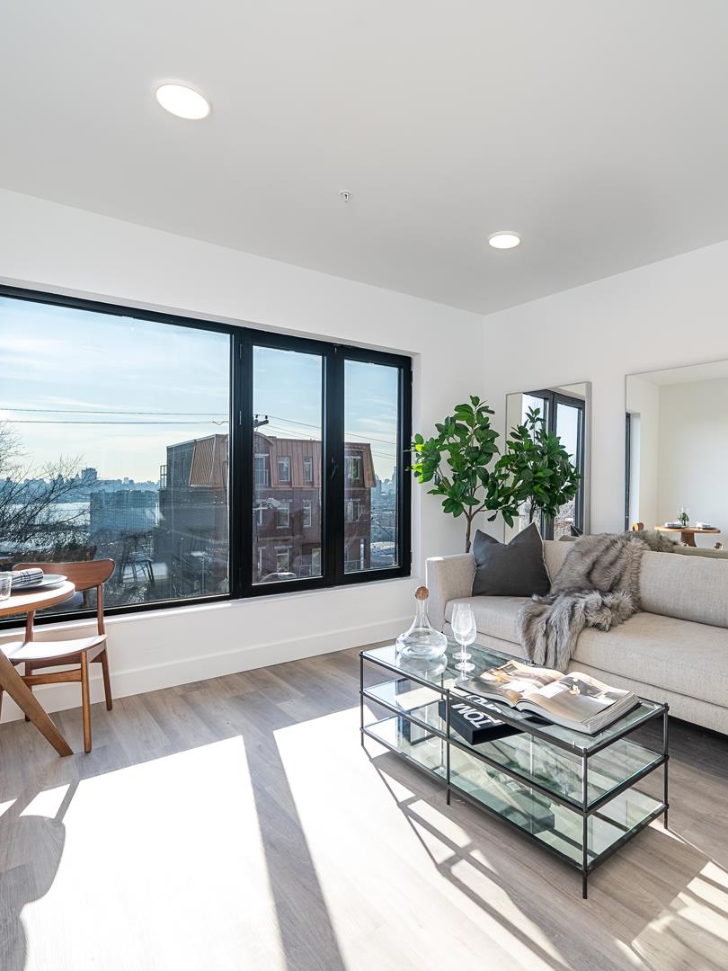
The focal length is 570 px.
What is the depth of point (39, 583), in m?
2.545
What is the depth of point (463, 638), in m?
2.374
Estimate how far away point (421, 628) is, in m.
2.422
